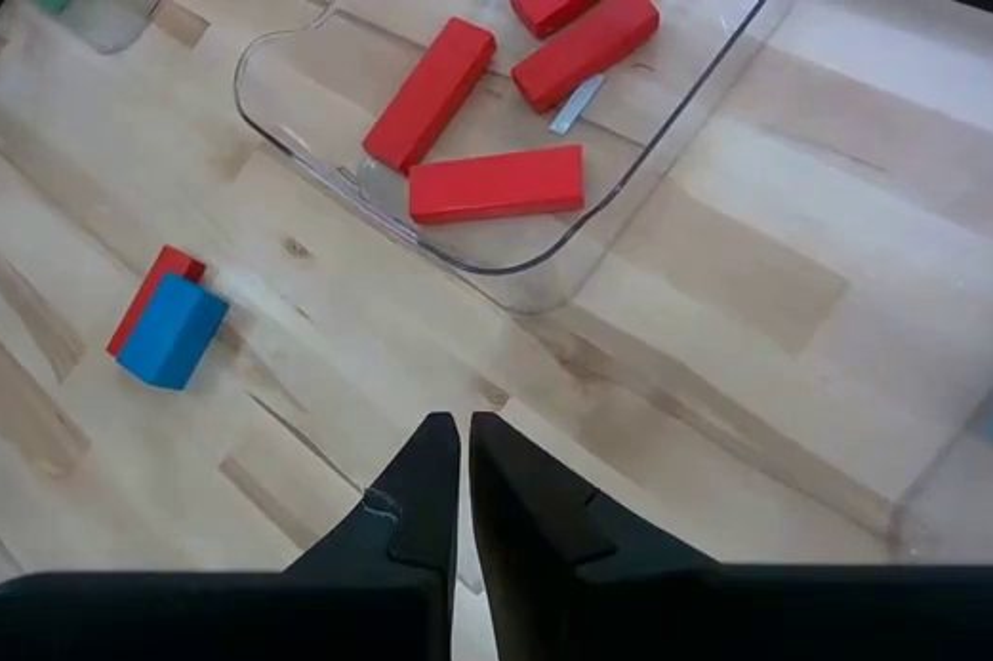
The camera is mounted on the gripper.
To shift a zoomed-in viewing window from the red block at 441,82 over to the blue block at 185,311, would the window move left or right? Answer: left
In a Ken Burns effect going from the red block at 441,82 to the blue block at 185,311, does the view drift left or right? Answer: left
